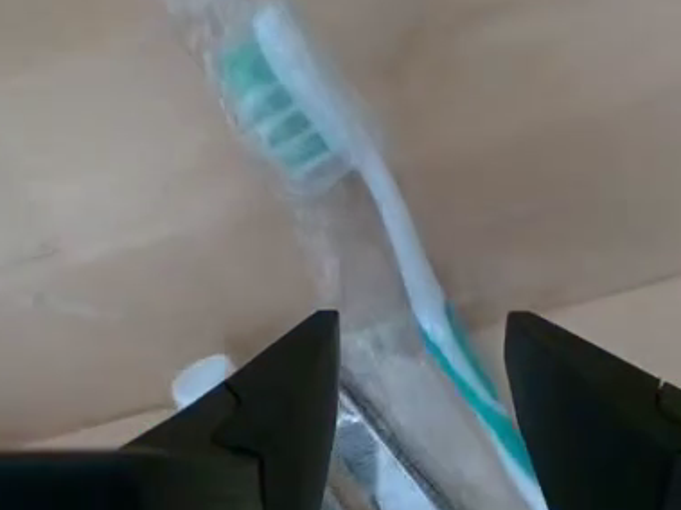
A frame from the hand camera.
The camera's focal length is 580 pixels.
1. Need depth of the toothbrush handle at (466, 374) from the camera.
14 centimetres
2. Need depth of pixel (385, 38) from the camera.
12 centimetres
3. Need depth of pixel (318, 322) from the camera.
10 centimetres
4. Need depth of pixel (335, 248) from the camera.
14 centimetres
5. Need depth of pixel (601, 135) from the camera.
12 centimetres
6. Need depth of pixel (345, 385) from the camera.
15 centimetres
